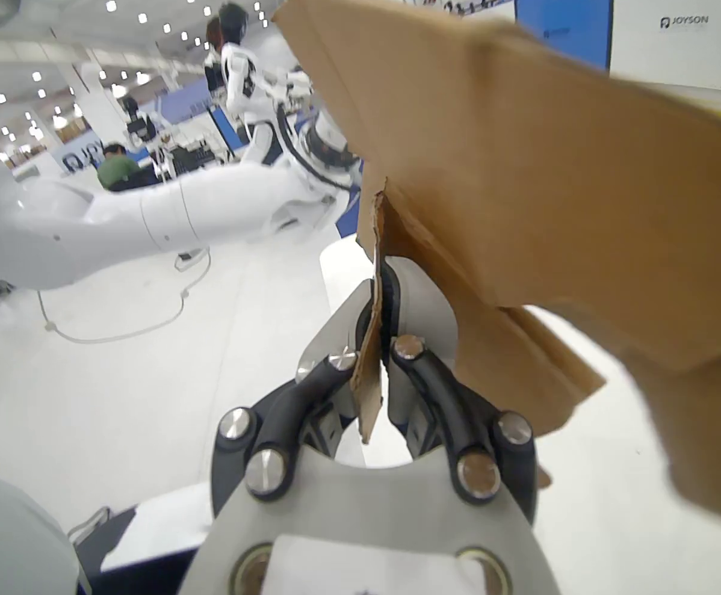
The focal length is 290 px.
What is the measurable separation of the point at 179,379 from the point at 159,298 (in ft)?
3.55

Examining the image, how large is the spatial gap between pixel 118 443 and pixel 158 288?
1.46m

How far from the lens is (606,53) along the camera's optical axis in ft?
8.73

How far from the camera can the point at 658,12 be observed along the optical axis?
2016 mm

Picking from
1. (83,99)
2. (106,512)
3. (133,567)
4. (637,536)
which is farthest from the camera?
(83,99)

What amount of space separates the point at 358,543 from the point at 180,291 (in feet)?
8.43

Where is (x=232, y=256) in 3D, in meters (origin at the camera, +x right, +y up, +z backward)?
(-1.043, 0.341, -2.386)

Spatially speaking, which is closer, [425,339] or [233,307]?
[425,339]

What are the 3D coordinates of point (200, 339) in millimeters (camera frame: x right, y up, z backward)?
(-911, -243, -1670)

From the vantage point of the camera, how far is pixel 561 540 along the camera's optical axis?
0.21 m

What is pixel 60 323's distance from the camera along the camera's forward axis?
7.709 ft

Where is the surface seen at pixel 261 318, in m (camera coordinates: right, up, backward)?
(-0.548, -0.120, -1.661)

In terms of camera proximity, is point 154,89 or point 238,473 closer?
point 238,473

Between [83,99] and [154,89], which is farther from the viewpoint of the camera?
[154,89]

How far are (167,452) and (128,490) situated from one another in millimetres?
180

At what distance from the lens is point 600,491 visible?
0.23 metres

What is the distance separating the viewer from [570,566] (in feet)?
0.66

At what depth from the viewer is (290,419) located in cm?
7.1

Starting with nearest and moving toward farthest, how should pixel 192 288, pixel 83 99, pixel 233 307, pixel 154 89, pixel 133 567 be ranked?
pixel 133 567 → pixel 233 307 → pixel 192 288 → pixel 83 99 → pixel 154 89

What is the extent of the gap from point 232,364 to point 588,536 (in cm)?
147.8

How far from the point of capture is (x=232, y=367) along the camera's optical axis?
4.702ft

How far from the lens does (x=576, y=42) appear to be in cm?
289.2

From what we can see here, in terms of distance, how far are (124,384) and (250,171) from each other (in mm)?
1806
